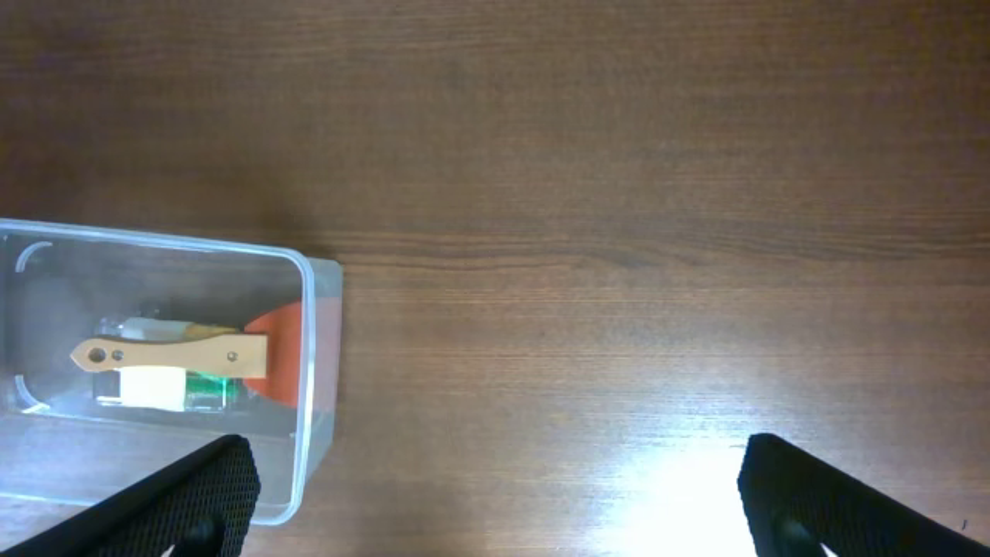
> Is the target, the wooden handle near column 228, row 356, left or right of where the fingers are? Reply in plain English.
In the photo, the wooden handle near column 228, row 356 is found to the left of the gripper.
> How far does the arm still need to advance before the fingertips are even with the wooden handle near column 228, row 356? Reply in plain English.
Looking down the gripper's axis, the fingertips are behind the wooden handle near column 228, row 356 by 252 millimeters.
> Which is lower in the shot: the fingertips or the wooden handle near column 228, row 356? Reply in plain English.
The fingertips are lower in the shot.
